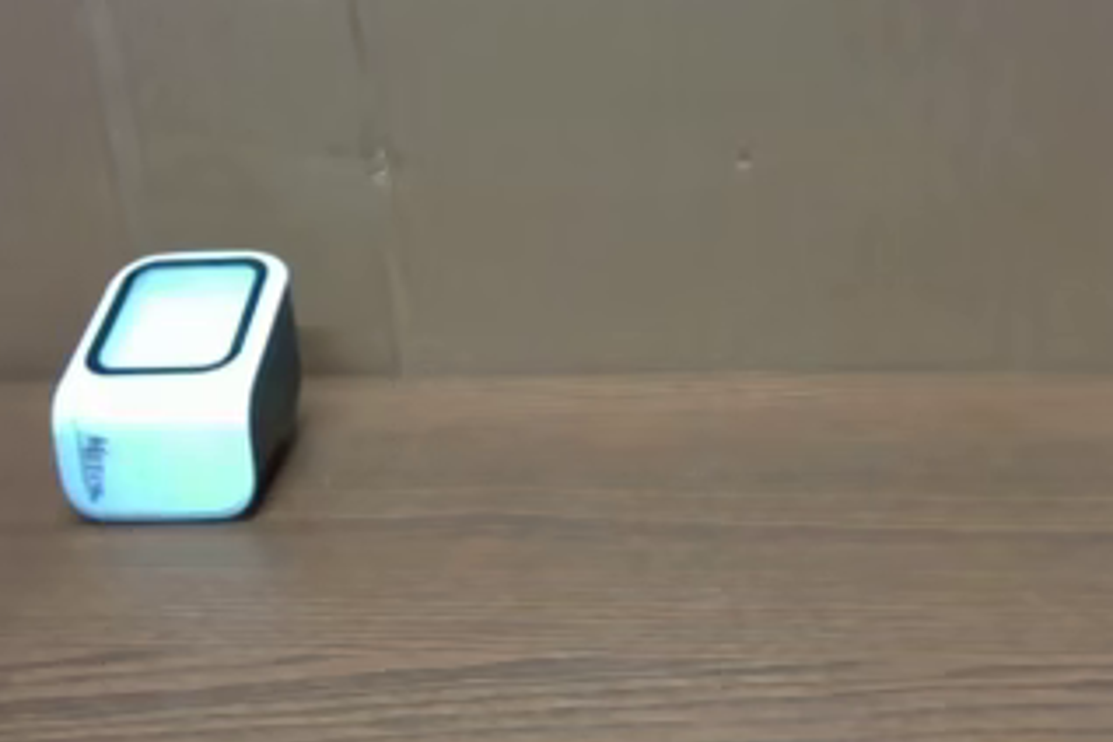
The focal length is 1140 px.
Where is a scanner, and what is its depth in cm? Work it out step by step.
Position in the image: (180, 390)
Endpoints: (57, 386), (299, 386)
Size in the image = 299 − 57 = 242 px
Real size ≈ 11.0 cm
Depth = focal length × real size ÷ size in the image = 1140 × 11.0 ÷ 242 = 51.8 cm
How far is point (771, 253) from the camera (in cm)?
61.9
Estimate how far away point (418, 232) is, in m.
0.629
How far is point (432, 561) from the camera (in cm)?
47.7
